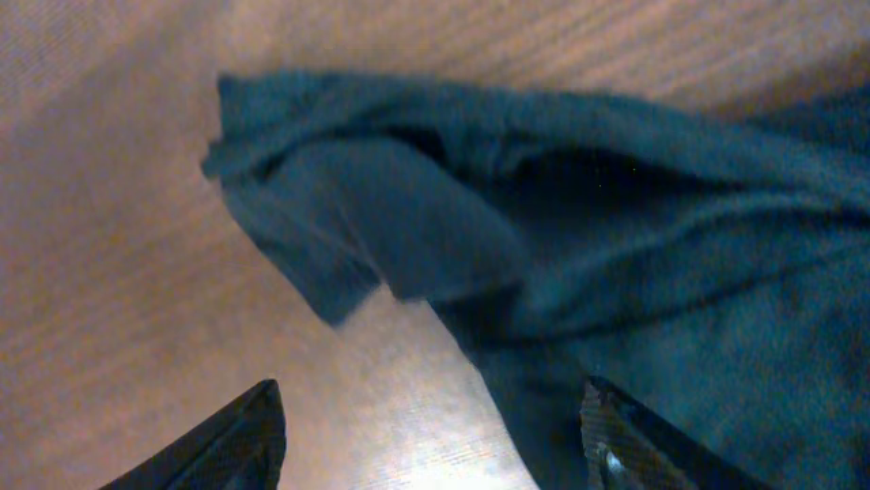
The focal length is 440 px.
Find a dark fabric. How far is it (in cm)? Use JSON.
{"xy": [627, 238], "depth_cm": 12.0}
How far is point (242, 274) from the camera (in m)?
0.16
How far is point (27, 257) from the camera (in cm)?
18.9
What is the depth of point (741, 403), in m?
0.12
